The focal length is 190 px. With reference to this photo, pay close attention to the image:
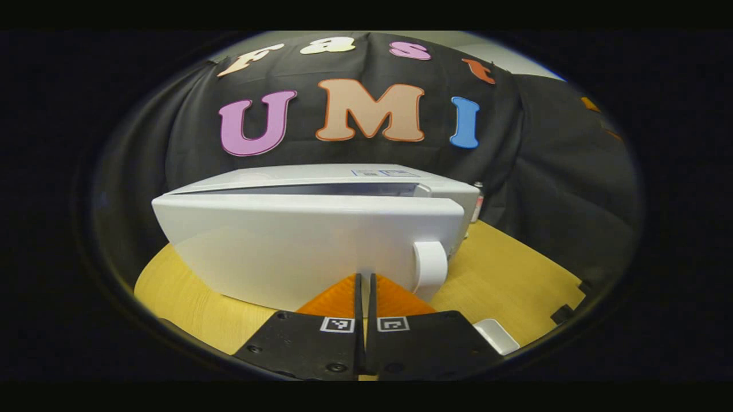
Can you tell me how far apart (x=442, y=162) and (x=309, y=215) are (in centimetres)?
63.7

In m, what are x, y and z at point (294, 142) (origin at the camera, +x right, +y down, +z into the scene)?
(-0.238, -0.254, 0.529)

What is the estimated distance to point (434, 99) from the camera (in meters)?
0.501

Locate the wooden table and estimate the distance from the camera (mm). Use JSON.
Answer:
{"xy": [515, 274], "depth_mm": 332}

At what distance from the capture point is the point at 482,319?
220mm

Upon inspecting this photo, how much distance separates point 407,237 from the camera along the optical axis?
14.8 cm

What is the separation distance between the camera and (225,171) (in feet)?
1.695

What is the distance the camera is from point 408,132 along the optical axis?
1.847 ft

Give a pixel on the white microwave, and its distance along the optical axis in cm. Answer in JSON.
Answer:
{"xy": [309, 252], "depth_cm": 15.1}

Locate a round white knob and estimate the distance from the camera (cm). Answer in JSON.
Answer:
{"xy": [429, 266], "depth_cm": 13.7}

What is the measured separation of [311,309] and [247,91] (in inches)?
29.31

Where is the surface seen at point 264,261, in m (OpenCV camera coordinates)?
(-0.103, 0.058, 0.157)

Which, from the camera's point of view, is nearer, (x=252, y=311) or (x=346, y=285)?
(x=346, y=285)

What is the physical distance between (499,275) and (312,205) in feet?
1.512

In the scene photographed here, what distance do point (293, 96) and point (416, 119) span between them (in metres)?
0.426

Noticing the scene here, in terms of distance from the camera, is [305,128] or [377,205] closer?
[377,205]

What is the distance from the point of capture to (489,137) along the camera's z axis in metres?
0.574

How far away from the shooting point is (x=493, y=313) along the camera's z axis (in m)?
0.229

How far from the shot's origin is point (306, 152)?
0.553 metres

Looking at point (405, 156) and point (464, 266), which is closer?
point (464, 266)
